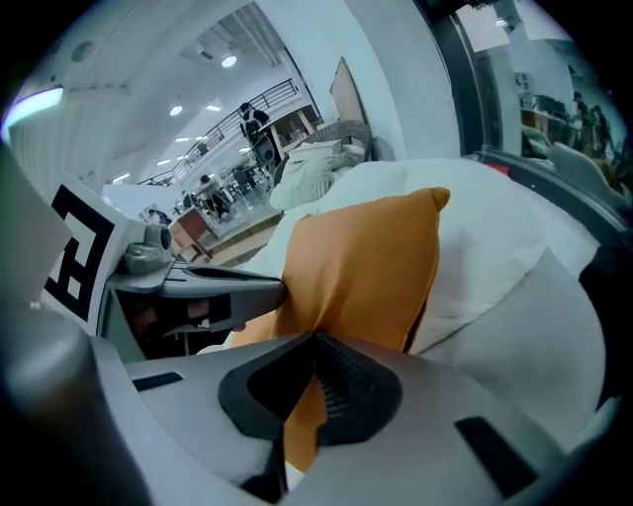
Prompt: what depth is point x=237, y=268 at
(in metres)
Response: 1.454 m

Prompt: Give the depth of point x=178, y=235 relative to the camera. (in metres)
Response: 1.491 m

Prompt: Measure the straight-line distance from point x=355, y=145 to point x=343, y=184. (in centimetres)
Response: 45.6 cm

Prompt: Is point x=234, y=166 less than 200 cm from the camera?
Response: No

